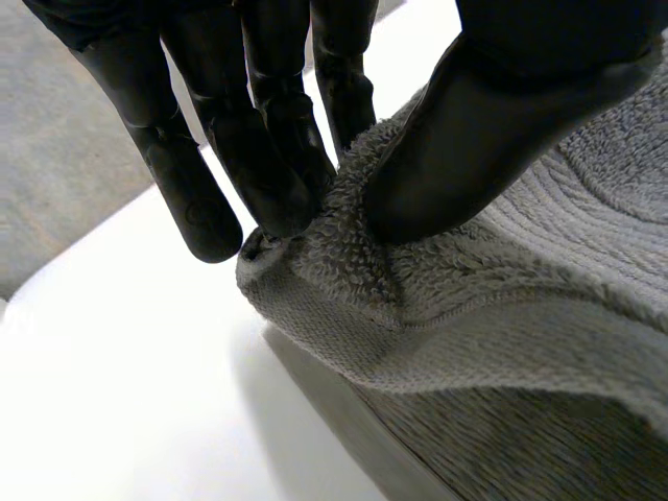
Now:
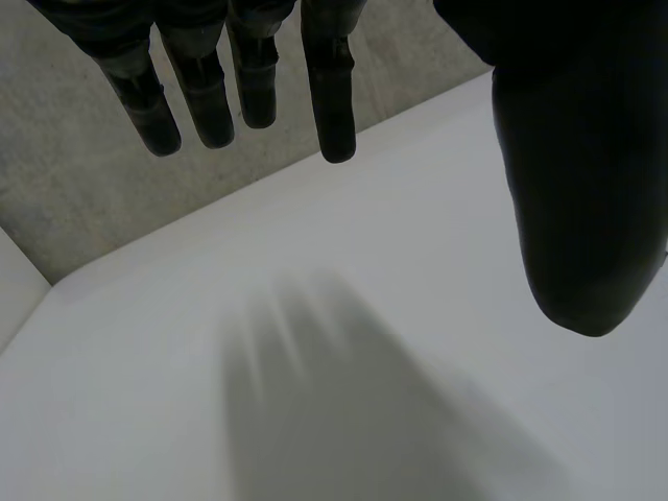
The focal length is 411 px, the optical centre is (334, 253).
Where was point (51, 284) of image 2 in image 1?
[6, 300]
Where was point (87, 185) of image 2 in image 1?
[18, 175]
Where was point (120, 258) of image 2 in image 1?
[82, 253]
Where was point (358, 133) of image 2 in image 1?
hidden
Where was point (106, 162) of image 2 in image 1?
[36, 144]
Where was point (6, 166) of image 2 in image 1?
out of view
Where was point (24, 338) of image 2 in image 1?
out of view
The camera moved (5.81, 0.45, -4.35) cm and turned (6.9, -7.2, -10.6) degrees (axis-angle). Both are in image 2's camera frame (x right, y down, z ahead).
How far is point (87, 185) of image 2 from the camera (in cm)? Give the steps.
In image 1: (18, 175)
Lens distortion: small
With the camera's turn undone = (18, 175) rotated by (-6.9, 7.2, 10.6) degrees = (112, 183)
Disparity in x = 112 - 87 = 25 px
Pixels from centre = 112 - 334 = -222 px
Depth = (focal length * move right - pixels from centre * move ahead) / disparity = (411 * 5.81 - (-222) * (-4.35)) / 25 = (2387.91 - 965.7) / 25 = 1422.21 / 25 = 56.9 cm
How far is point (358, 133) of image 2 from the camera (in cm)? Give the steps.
In image 1: hidden, so can't triangulate
Estimated depth ~ 66.1 cm
